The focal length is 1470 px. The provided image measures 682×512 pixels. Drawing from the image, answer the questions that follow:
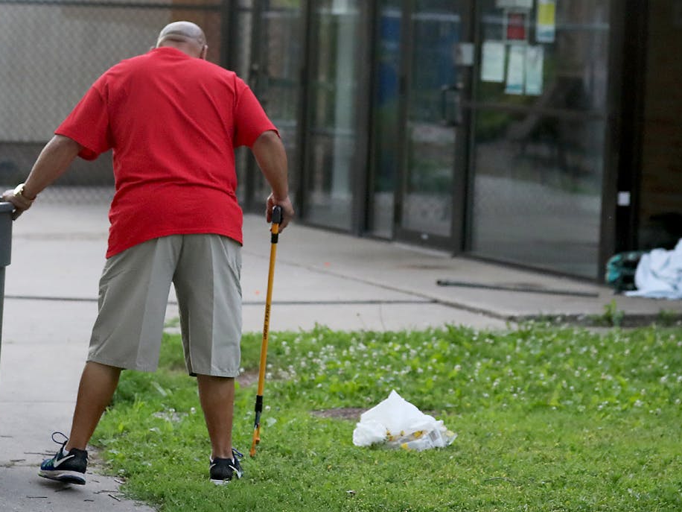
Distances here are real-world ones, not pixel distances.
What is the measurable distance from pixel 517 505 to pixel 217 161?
1644 millimetres

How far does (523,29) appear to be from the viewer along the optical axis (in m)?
11.5

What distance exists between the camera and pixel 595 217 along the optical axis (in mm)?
10963

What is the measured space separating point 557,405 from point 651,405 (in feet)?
1.53

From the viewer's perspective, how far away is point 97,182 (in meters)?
17.1

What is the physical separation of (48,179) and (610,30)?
6.32 m

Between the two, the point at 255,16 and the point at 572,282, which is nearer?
the point at 572,282

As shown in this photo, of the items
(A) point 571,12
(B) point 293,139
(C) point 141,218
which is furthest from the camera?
(B) point 293,139

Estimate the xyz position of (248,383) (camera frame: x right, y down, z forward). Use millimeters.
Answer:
(-464, 637, 7365)

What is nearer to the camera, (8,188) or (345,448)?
(345,448)

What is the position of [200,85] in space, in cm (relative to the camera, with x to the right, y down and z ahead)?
(-51, -62, 537)

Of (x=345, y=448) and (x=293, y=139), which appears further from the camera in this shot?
(x=293, y=139)

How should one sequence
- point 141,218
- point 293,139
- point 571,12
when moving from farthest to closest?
1. point 293,139
2. point 571,12
3. point 141,218

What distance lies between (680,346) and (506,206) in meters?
3.51

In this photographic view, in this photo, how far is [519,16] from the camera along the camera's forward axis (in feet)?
37.9

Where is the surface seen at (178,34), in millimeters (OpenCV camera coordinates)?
(-604, -820, 5462)

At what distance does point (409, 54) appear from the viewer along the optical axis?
12878 millimetres

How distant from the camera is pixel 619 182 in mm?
10643

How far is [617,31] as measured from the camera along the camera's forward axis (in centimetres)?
1060

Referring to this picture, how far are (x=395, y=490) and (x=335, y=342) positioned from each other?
2.95 m

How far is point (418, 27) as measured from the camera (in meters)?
12.8

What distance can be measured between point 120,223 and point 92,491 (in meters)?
0.99

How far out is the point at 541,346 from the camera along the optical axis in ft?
27.5
